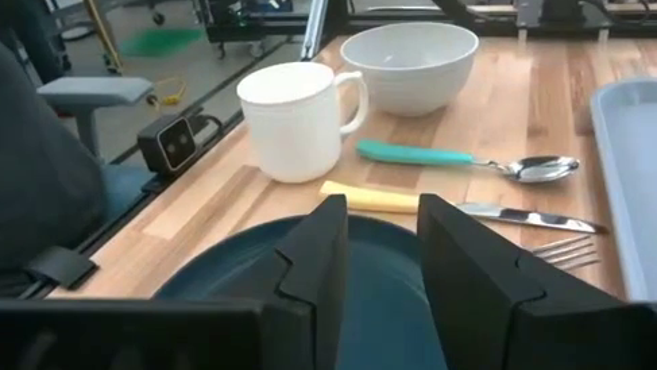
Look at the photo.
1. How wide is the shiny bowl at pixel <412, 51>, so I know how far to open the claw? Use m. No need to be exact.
0.12
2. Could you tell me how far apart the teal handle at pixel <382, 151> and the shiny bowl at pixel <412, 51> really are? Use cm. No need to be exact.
18
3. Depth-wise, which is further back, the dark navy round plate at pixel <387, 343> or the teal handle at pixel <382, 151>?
teal handle
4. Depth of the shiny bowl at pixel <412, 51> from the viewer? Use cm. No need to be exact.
55
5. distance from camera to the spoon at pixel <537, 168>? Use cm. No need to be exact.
37
